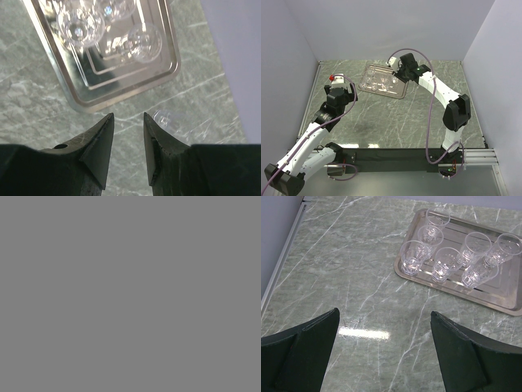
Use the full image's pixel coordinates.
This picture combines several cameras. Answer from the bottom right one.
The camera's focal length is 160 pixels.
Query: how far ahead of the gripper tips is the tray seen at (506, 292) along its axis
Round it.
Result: 0.19 m
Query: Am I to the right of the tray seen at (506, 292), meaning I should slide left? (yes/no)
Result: No
